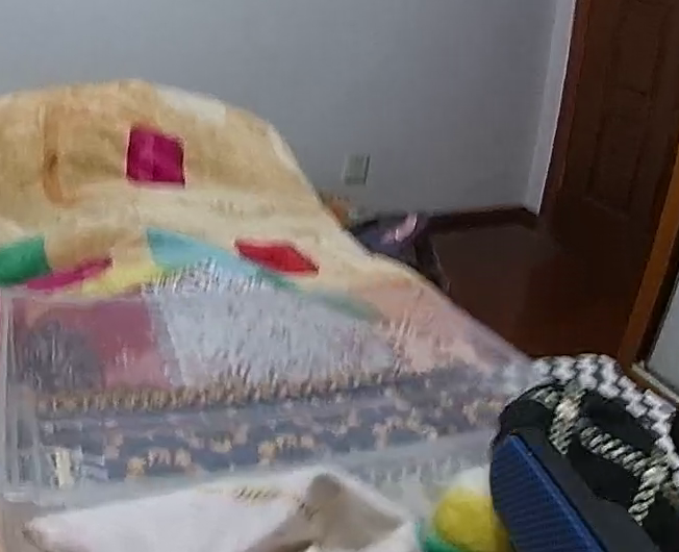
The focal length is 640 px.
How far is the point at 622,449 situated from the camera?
0.752 ft

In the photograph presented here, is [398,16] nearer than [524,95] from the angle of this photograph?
Yes

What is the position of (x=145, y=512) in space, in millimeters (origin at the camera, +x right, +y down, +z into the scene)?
(-56, 72, 176)

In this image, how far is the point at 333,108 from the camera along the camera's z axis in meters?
1.928

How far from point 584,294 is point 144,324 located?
6.408 feet

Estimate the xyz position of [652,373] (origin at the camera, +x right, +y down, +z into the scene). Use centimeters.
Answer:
(78.3, 24.0, 144.2)

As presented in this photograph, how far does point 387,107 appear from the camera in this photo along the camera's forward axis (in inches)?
79.87

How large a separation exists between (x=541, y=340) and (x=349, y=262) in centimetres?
117.3

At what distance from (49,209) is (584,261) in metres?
2.062

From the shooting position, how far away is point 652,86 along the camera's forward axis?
1.943 meters

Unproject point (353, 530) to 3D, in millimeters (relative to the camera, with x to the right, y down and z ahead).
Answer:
(6, 79, 190)

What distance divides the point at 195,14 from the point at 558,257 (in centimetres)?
155.2

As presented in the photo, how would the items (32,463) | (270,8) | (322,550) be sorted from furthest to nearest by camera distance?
1. (270,8)
2. (32,463)
3. (322,550)

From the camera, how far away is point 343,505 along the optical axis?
19.1 cm

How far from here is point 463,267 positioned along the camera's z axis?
84.31 inches

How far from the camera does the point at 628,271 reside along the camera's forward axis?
2.157 meters

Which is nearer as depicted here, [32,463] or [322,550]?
[322,550]

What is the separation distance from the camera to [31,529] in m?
0.162

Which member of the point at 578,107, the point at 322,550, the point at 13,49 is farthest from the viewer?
the point at 578,107

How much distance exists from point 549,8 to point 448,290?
46.64 inches

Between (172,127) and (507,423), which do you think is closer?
(507,423)

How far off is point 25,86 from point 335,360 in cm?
135.9

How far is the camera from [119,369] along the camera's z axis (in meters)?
0.370
